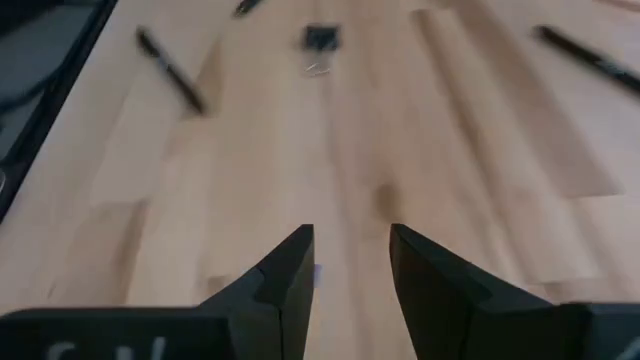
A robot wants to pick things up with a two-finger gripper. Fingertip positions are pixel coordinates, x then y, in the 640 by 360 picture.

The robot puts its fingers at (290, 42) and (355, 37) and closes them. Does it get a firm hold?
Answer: Yes

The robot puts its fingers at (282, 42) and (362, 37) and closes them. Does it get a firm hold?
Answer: Yes

